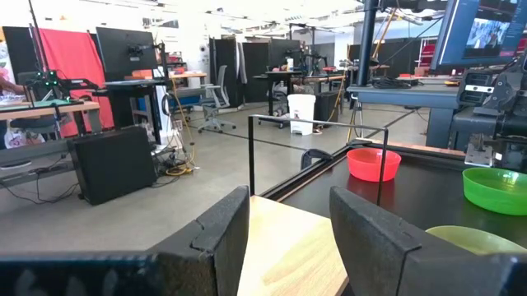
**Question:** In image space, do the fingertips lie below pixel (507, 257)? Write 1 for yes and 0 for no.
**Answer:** 0.

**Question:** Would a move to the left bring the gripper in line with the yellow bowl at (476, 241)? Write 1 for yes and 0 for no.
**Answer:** 0

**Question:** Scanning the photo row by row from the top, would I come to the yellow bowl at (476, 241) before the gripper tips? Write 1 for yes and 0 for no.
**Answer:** 0.

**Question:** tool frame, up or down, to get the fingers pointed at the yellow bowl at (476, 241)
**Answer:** In gripper coordinates, the vertical direction toward the yellow bowl at (476, 241) is down.

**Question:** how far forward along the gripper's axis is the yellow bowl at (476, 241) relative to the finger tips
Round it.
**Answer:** The forward distance from the fingertips along the tool axis to the yellow bowl at (476, 241) is 0.18 metres.

